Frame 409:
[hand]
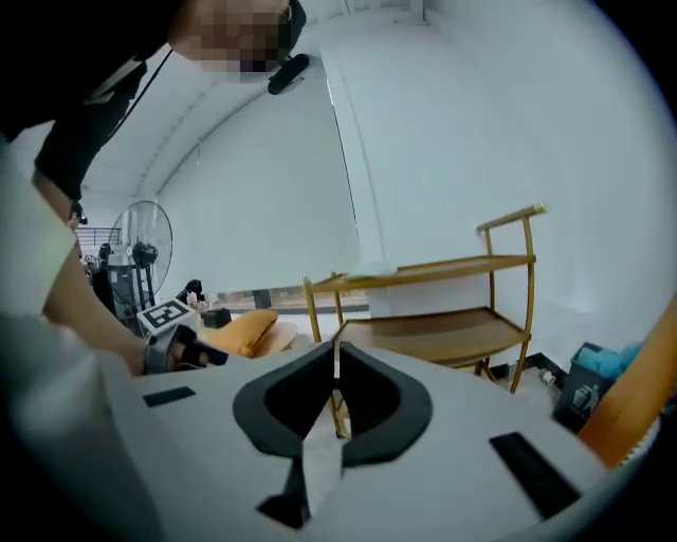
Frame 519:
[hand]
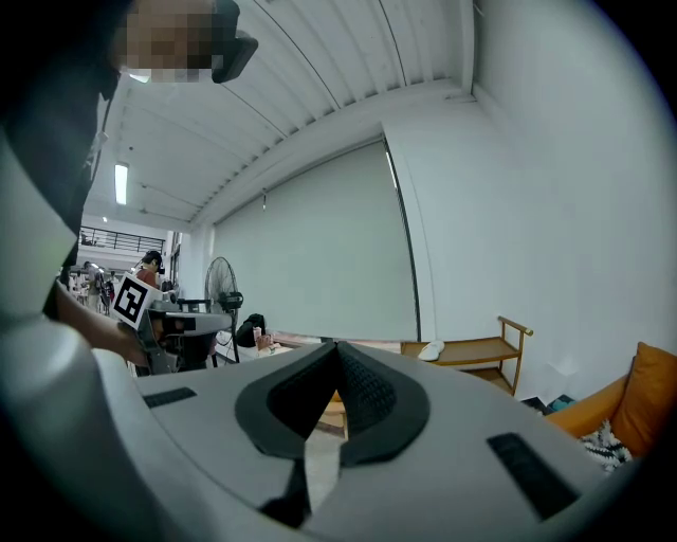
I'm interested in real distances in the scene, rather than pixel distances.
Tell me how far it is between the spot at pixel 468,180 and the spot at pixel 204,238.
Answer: My estimate is 381.7 cm.
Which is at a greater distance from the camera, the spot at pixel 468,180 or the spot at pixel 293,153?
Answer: I'd go with the spot at pixel 293,153.
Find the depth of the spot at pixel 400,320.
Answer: It's about 120.3 cm away.
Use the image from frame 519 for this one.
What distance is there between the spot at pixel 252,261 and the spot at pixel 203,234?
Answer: Roughly 158.7 cm.
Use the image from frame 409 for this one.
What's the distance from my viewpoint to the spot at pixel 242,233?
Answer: 114.0 cm from the camera.
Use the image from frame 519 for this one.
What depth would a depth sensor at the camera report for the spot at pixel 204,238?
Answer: About 247.8 cm from the camera.
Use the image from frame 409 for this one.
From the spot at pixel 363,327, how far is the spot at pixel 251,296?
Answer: 116.7 cm or so.
